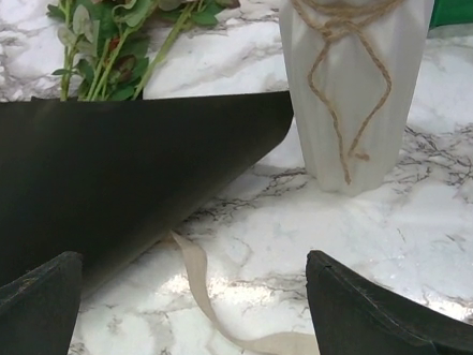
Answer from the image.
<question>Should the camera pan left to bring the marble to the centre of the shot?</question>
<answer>no</answer>
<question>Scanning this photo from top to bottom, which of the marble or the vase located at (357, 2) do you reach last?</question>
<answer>the marble</answer>
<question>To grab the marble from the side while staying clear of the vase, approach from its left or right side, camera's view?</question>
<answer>right</answer>
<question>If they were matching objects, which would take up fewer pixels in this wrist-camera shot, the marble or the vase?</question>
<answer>the marble</answer>
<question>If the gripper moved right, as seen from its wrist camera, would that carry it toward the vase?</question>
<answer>yes</answer>
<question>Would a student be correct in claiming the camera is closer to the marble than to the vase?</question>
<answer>no</answer>
